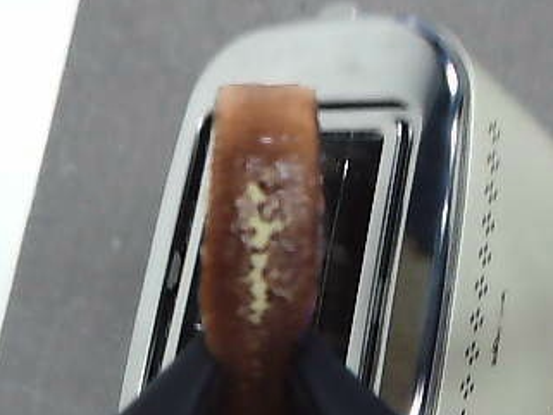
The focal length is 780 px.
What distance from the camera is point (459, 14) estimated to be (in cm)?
53.0

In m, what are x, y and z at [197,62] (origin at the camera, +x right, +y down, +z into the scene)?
(-0.068, -0.125, 0.670)

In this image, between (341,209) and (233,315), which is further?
(341,209)

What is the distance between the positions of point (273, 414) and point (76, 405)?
0.586 meters

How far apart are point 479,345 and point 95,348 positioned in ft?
1.363

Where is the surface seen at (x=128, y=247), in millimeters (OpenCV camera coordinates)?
(-126, 34, 665)

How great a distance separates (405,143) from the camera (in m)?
0.320

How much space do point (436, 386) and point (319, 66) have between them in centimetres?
14.9

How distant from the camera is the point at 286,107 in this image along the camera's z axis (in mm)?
115

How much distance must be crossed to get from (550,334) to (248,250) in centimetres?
32.0

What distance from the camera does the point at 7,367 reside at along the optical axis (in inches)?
28.46

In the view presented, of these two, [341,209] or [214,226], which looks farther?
[341,209]

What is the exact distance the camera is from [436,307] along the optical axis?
299mm

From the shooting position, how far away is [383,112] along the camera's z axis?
0.329 metres

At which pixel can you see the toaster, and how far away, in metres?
(448,272), 0.303 metres

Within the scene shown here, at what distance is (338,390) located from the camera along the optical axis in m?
0.103

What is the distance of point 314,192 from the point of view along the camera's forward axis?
11.3 centimetres

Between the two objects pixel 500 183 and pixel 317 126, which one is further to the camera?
pixel 500 183
